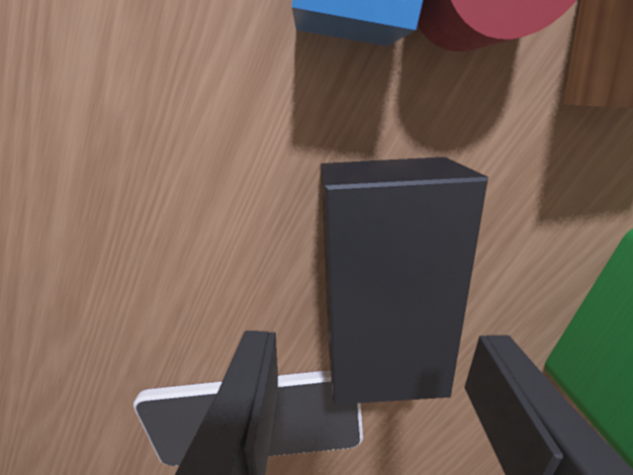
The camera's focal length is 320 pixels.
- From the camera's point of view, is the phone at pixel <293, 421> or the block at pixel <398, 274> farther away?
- The phone
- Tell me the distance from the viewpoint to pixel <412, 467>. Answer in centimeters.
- Roughly 25.0cm
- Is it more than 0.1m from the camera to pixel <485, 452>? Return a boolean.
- True
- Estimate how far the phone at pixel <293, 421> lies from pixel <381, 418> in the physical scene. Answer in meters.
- Roughly 0.062m
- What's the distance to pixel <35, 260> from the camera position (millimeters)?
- Roughly 169mm
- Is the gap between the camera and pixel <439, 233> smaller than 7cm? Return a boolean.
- False
